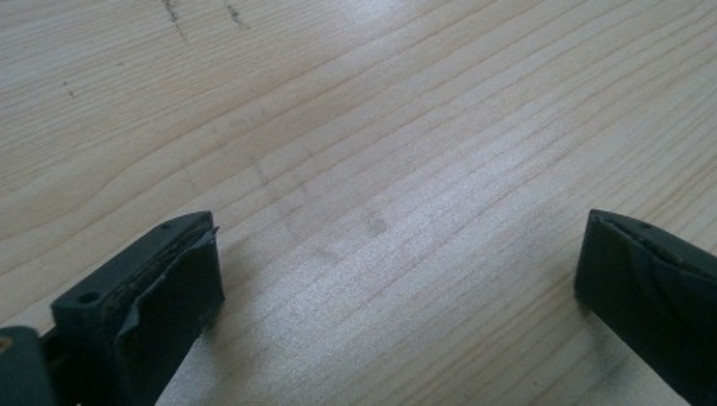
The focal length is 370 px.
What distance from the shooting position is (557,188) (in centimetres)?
10.9

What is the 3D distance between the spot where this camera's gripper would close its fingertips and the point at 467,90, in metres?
0.054

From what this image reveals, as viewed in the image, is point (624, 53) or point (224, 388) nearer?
point (224, 388)

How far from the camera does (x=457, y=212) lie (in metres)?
0.106

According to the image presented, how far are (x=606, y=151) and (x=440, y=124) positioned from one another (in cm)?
5.3

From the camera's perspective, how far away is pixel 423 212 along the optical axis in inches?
4.19

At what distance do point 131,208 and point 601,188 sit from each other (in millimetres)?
140

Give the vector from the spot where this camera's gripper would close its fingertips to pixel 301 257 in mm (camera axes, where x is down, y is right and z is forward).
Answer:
(9, -26, -12)

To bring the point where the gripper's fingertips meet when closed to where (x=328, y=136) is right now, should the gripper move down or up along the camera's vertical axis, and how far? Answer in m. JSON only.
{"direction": "up", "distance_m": 0.028}

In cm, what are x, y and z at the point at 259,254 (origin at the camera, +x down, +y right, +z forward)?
(1.4, -2.7, 10.1)

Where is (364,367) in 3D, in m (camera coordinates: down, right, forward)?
(0.041, 0.002, 0.090)

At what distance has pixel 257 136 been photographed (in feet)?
0.385

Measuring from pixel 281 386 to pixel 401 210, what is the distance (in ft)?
0.182

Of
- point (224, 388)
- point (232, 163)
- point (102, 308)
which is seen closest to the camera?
point (102, 308)

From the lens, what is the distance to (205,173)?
112 mm

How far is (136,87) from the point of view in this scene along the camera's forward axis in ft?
0.413

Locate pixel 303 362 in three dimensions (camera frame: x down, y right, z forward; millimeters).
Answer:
(40, -13, 90)

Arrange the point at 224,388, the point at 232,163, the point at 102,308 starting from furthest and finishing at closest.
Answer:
the point at 232,163, the point at 224,388, the point at 102,308

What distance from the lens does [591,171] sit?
0.367 ft

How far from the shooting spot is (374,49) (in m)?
0.133

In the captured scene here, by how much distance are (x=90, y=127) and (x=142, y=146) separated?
0.068ft

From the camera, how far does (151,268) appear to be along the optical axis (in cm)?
6.2

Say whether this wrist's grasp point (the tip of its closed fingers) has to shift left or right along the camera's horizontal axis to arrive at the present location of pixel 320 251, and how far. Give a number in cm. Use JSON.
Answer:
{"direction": "left", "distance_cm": 2.1}

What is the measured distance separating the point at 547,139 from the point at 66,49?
172 mm

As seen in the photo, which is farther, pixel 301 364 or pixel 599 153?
pixel 599 153

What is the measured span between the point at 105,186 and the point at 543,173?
0.133 metres

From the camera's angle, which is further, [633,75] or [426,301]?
[633,75]
